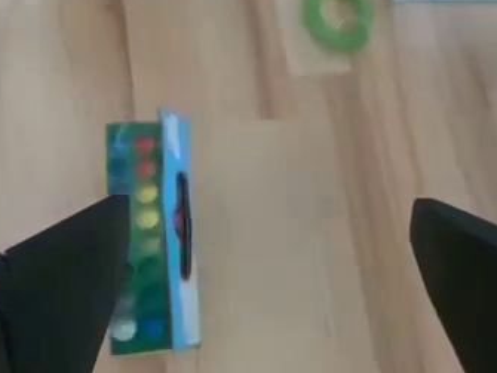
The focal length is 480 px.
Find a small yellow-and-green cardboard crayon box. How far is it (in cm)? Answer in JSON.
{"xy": [153, 235], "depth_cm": 15.0}
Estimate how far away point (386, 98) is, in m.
0.300
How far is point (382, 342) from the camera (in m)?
0.255
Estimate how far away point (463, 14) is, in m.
0.335
